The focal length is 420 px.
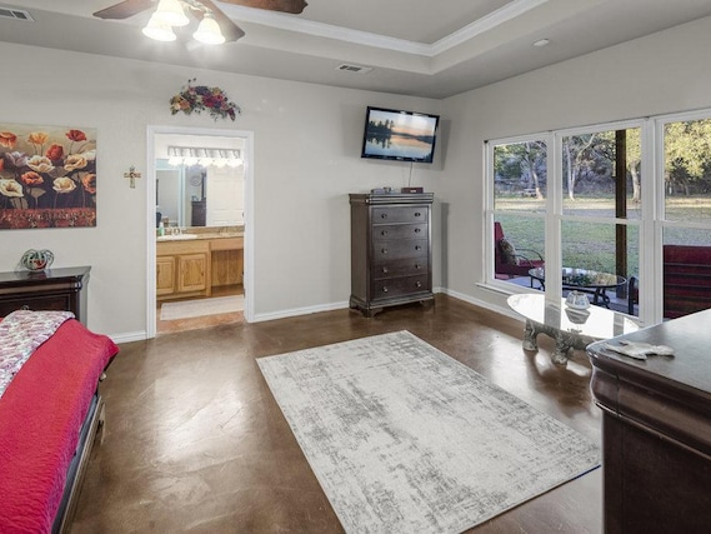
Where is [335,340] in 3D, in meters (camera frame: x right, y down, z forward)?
(-0.20, 0.73, 4.13)

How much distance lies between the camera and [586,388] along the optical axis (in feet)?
10.0

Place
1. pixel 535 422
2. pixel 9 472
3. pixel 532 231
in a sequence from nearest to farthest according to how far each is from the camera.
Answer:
pixel 9 472
pixel 535 422
pixel 532 231

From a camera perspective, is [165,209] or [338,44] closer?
[338,44]

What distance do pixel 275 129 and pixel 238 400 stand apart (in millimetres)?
3060

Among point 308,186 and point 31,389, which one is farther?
point 308,186

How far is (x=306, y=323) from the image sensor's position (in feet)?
15.4

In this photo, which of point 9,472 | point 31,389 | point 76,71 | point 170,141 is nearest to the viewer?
point 9,472

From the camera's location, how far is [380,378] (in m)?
3.24

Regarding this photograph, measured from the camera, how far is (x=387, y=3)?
137 inches

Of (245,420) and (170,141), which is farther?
(170,141)

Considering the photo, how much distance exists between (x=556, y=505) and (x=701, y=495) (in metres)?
1.73

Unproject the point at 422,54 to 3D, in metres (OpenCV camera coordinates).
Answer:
(0.71, -2.26, 4.45)

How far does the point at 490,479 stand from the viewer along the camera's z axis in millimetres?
2088

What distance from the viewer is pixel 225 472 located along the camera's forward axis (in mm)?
2159

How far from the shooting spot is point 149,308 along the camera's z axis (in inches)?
166

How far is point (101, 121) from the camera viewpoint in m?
3.87

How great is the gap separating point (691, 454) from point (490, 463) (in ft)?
6.29

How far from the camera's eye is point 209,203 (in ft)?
21.4

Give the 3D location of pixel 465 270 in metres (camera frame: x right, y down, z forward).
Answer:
(1.46, 0.05, 5.59)

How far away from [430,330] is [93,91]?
13.1 ft

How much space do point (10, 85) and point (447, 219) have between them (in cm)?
490

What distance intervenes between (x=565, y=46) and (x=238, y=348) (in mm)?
4021
